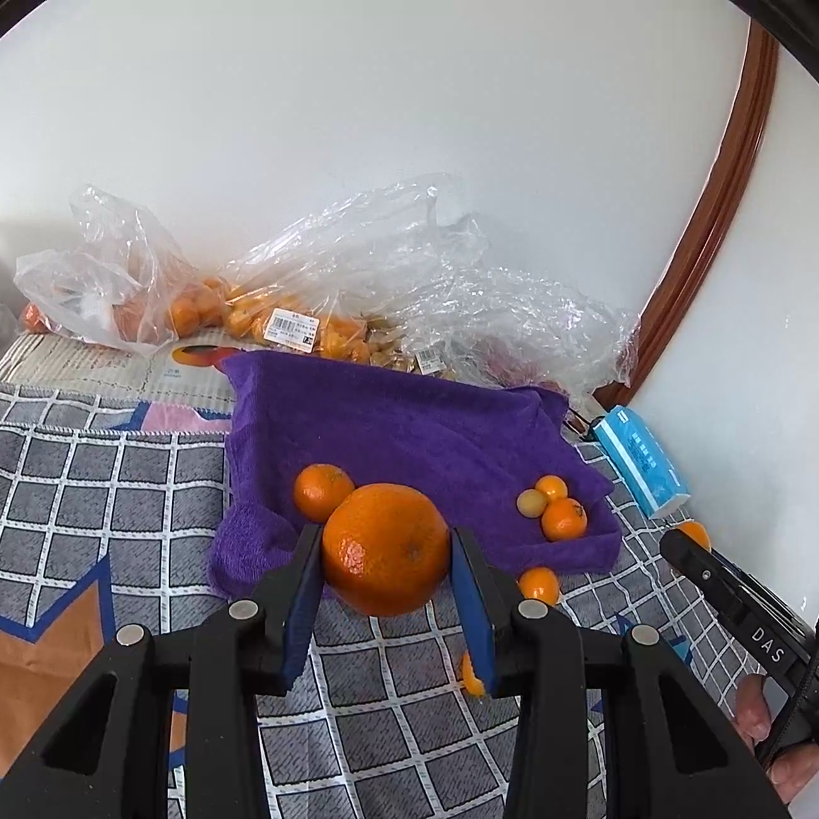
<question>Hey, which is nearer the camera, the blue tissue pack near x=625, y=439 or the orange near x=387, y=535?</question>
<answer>orange</answer>
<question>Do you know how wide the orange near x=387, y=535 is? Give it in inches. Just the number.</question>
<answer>1.5</answer>
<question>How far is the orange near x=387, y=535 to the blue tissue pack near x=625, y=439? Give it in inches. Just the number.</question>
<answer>18.7</answer>
